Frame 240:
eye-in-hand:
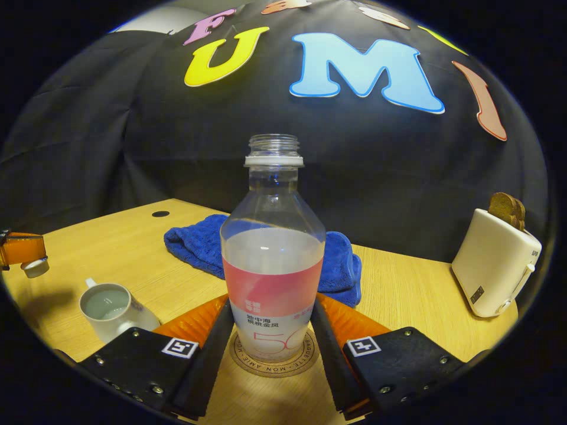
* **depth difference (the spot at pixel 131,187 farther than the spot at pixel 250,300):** 0.74 metres
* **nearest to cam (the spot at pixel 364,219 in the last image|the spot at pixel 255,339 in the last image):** The spot at pixel 255,339 in the last image
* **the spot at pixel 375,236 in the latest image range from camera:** 0.39 metres
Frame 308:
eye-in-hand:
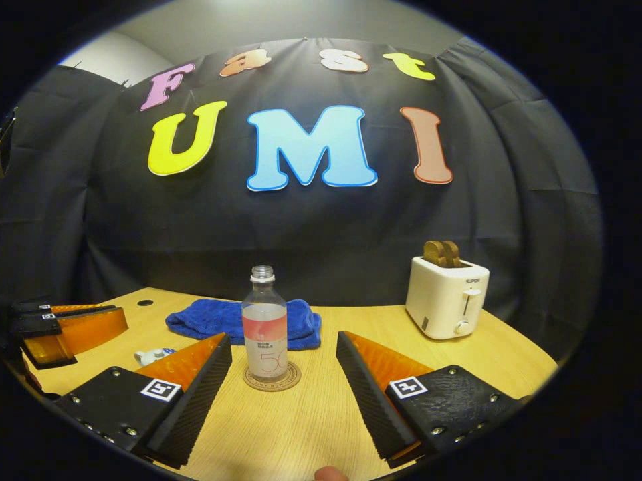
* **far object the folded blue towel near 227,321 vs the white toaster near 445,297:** The folded blue towel
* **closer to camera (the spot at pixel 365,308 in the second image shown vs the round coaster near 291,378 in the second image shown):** The round coaster near 291,378 in the second image shown
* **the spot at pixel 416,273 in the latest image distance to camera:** 0.46 metres
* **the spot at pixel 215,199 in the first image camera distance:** 0.56 metres
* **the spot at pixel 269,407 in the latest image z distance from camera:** 0.19 metres
